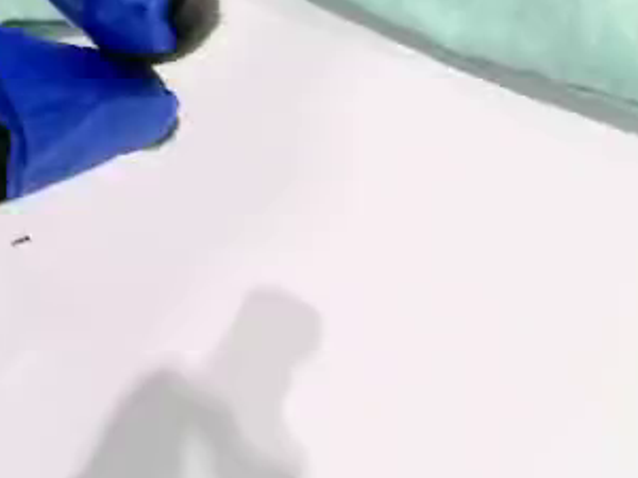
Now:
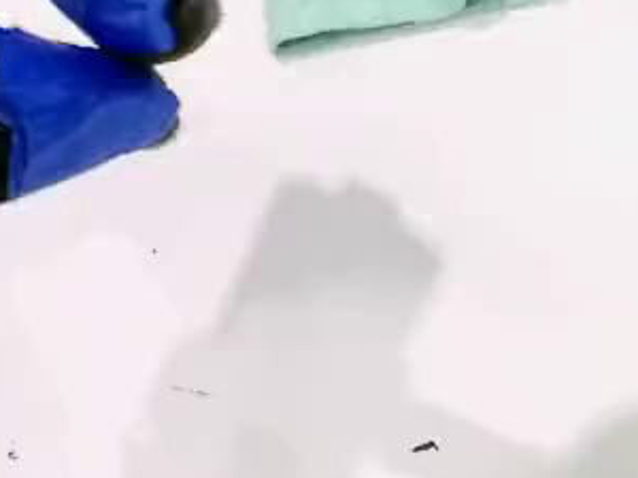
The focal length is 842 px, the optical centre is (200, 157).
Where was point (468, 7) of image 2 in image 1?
out of view
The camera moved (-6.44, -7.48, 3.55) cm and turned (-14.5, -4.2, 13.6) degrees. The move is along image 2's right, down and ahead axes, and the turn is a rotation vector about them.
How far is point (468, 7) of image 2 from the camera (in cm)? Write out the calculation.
In image 1: out of view, so can't triangulate
Depth ~ 15.1 cm
